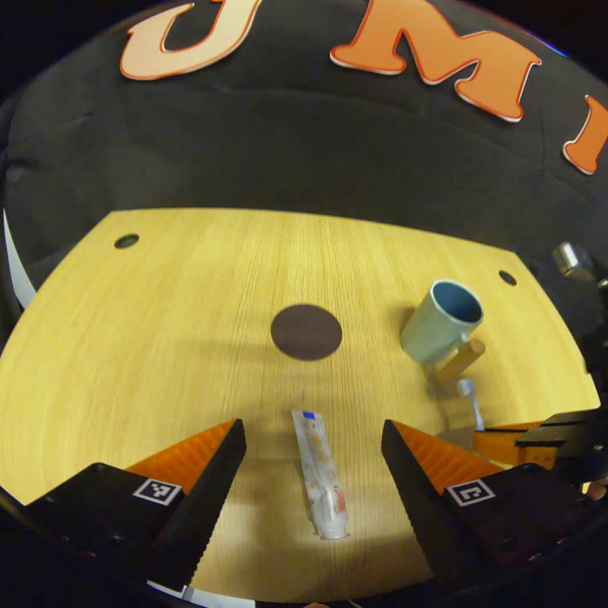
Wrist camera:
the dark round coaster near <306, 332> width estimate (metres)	0.09
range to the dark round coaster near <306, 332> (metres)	0.33
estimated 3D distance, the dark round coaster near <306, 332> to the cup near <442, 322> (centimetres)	16
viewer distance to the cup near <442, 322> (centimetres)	26
